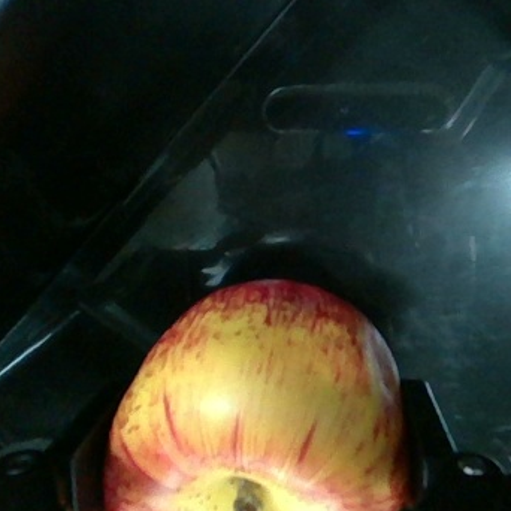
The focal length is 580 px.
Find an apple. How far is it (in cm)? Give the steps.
Position in the image: (251, 398)
Endpoints: (114, 421), (404, 421)
Apparent size = 404 - 114 = 290 px
True size: about 6.3 cm
Distance from the camera = focal length * true size / apparent size = 580 * 6.3 / 290 = 12.6 cm
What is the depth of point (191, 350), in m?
0.125
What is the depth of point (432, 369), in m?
0.179
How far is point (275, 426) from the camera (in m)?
0.113
